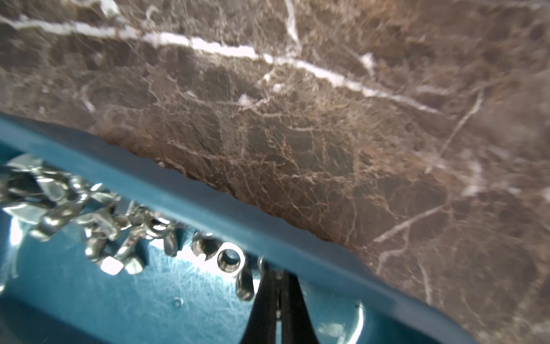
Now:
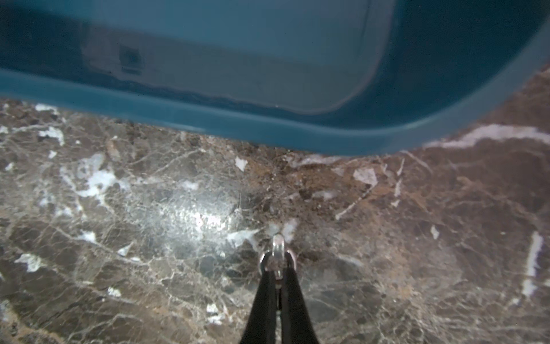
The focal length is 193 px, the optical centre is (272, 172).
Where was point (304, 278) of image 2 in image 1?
out of view
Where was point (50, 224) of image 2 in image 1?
out of view
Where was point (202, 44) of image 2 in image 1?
out of view
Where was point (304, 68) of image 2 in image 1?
out of view
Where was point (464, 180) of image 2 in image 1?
out of view
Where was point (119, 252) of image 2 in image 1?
out of view
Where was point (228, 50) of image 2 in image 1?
out of view
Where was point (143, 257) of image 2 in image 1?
out of view
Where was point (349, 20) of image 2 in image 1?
out of view
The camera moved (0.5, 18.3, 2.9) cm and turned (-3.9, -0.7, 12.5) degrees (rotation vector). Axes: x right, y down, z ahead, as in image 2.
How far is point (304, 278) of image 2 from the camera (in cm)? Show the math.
In image 1: out of view, so can't triangulate
Depth ≈ 12.1 cm
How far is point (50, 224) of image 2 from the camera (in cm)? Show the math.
In image 1: out of view, so can't triangulate
Depth ≈ 12.0 cm
